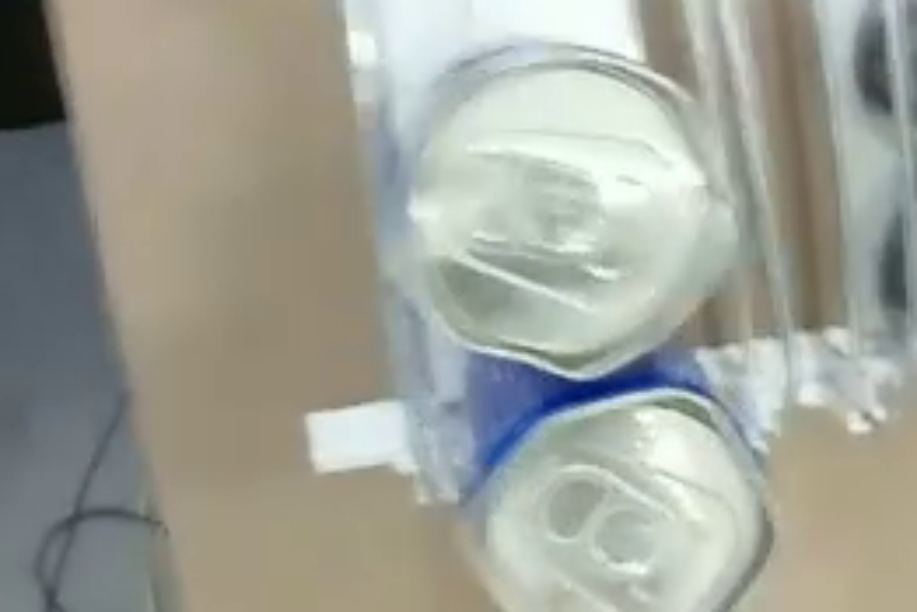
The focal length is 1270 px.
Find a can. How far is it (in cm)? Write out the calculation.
Location: (572, 218)
Edge pixels: (407, 211), (733, 211)
Span in pixels = 733 - 407 = 326 px
True span ~ 5.2 cm
Depth = focal length * true span / span in pixels = 1270 * 5.2 / 326 = 20.3 cm
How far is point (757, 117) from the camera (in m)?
0.320
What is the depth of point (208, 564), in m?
0.364
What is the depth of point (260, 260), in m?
0.343
